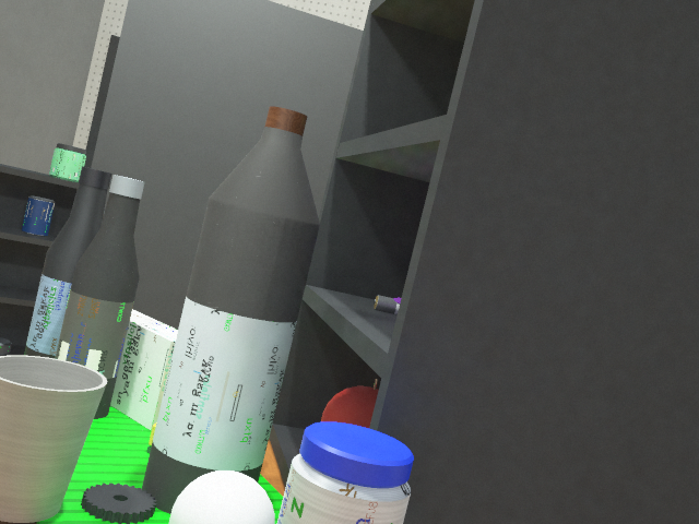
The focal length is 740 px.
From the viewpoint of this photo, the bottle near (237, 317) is 53.8 centimetres away.
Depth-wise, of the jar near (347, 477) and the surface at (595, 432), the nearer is the jar near (347, 477).
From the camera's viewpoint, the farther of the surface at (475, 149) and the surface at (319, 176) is the surface at (319, 176).
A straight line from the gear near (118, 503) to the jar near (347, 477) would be 22.7 centimetres long.
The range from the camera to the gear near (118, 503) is 52.7 centimetres.
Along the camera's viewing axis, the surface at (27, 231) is 218.2 centimetres out.
